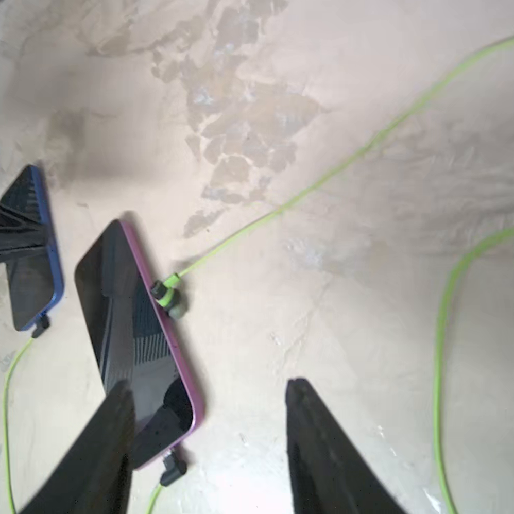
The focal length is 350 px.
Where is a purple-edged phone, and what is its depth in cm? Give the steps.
Pixel: (135, 346)
Opposite edges: (97, 239), (171, 446)
Apparent size = √((171 - 97)² + (446 - 239)²) = 220 px
True size ≈ 14.9 cm
Distance = focal length × true size / apparent size = 350 × 14.9 / 220 = 23.7 cm
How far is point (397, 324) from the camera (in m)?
0.162
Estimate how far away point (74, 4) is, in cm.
40.7
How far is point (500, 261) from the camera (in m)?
0.146
